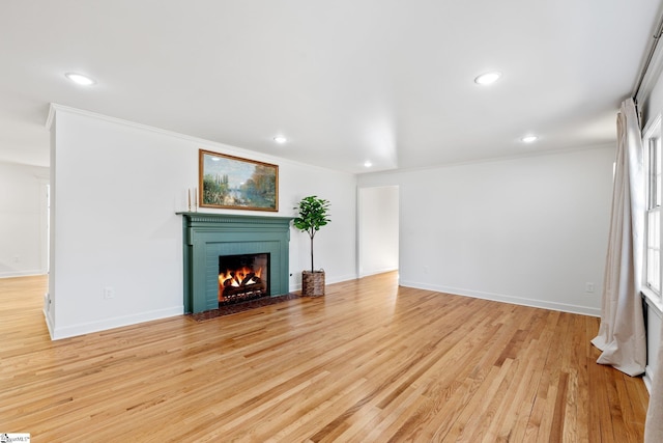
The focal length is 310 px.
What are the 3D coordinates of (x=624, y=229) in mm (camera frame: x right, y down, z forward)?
(2545, 72, 2686)

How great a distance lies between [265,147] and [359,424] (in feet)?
12.6

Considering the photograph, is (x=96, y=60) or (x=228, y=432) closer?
(x=228, y=432)

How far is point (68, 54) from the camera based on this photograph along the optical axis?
7.02 feet

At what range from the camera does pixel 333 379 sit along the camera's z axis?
8.00ft

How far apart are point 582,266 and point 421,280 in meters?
2.51

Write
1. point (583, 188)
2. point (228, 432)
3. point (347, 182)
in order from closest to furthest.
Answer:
point (228, 432) < point (583, 188) < point (347, 182)

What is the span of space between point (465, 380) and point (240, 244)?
3.48m

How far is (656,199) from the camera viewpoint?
263 cm

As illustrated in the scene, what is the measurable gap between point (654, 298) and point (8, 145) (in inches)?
319

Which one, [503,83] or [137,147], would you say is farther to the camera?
[137,147]

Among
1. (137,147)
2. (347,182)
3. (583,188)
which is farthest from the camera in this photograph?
(347,182)

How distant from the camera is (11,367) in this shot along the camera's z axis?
8.49ft

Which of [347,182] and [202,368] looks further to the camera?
[347,182]

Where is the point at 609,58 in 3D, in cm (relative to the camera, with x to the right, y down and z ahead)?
(191, -112, 212)

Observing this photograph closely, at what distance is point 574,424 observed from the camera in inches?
75.4

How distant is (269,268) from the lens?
5215mm

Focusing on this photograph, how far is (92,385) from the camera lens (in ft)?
7.64

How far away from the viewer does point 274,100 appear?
290 cm

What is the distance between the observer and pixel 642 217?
2.68 meters

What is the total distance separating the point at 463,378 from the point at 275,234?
3558 millimetres

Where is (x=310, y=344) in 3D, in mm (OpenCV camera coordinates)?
(-215, 1249, 3129)

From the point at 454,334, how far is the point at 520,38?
2873 millimetres
